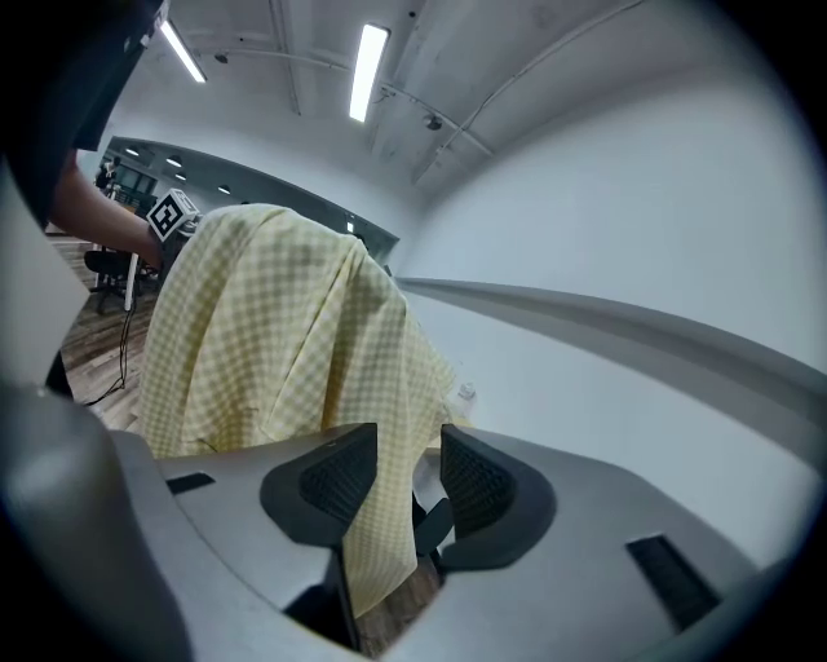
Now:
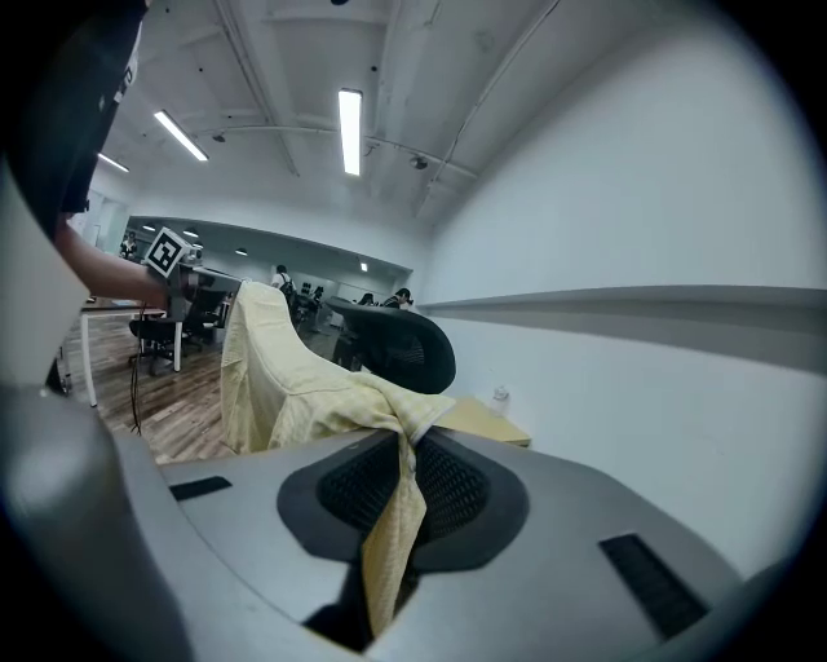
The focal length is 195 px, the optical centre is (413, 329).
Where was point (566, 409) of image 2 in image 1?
[539, 427]
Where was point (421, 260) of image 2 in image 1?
[410, 230]
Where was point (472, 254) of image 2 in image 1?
[467, 232]
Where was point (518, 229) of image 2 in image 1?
[527, 214]
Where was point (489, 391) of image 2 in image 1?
[454, 385]
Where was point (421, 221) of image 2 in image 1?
[419, 189]
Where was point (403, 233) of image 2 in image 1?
[398, 197]
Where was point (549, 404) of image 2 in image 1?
[521, 416]
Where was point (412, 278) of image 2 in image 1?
[397, 248]
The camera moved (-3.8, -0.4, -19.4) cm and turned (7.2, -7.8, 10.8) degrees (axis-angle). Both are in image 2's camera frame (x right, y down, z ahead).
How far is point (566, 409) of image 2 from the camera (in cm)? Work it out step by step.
Match in image 1: (539, 427)
Lens distortion: too large to triangulate
Estimated depth ≈ 73.7 cm
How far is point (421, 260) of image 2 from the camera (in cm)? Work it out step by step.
Match in image 1: (410, 230)
Lens distortion: small
With the camera's turn undone = (410, 230) rotated by (-7.2, 7.8, -10.8) degrees = (421, 259)
Parallax in y = 259 - 260 = -1 px, too small to triangulate
Estimated depth ≈ 367.5 cm
